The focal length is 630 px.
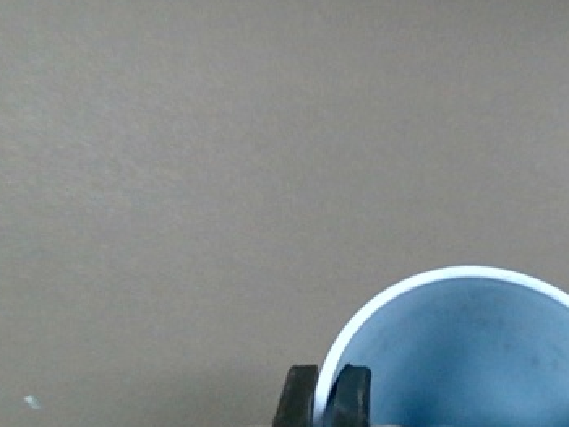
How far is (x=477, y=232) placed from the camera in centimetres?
31.3

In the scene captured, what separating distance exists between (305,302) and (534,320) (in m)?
0.163

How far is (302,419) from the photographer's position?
0.137 m

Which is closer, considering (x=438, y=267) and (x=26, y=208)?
(x=438, y=267)

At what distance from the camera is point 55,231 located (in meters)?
0.332

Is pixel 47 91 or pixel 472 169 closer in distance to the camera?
pixel 472 169

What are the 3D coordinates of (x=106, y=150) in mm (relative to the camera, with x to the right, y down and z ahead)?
(-90, -33, 335)

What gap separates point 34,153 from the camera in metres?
0.338

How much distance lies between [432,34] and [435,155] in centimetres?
6.6

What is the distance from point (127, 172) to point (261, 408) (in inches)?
5.35

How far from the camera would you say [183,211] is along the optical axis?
1.075 feet

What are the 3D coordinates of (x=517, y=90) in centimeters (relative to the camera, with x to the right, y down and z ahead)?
(12.5, -6.6, 32.1)

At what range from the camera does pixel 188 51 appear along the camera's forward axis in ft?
1.109

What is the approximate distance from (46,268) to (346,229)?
5.91 inches

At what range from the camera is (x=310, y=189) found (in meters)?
0.324

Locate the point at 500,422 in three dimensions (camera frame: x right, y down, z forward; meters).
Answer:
(0.068, 0.066, 0.194)

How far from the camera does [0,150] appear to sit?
33.9cm

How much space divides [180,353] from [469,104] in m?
0.194

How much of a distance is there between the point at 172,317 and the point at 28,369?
73mm

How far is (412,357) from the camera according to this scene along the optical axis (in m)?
0.192
